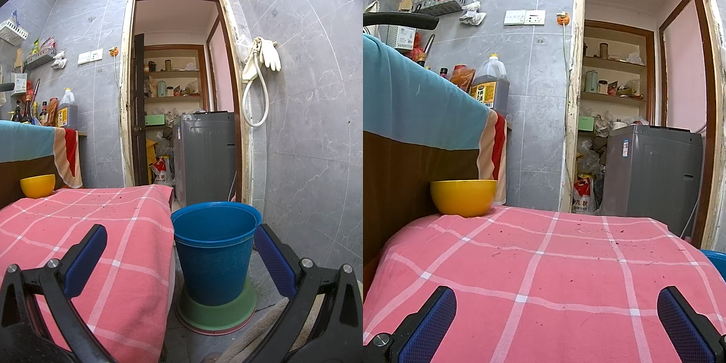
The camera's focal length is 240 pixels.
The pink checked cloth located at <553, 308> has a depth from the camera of 18.4 cm.
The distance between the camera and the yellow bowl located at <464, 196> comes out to 40.1 cm.
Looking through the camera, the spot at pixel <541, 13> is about 84.5 cm away.
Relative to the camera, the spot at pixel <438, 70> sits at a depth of 89.1 cm.
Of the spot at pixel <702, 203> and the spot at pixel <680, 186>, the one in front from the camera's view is the spot at pixel <702, 203>.
